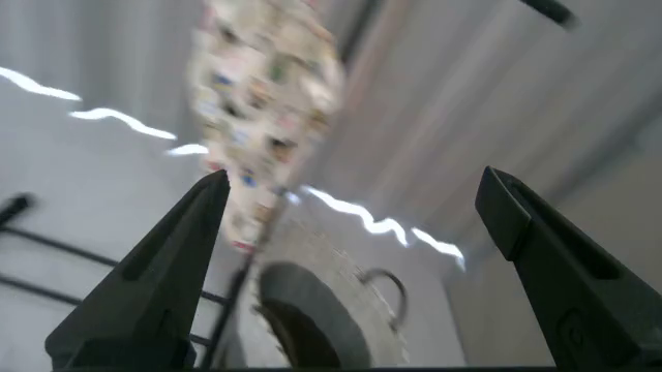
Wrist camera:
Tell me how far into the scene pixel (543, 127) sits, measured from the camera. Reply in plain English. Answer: Depth: 141.1 centimetres.
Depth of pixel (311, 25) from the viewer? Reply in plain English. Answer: Somewhere near 45.1 centimetres.
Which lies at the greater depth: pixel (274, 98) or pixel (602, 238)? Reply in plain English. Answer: Pixel (602, 238) lies farther out.
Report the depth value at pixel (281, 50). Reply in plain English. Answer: The camera is 46.5 centimetres from pixel (281, 50).
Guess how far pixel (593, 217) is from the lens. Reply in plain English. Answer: It's about 118.4 centimetres away.
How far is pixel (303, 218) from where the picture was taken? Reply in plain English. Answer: Around 154.8 centimetres.
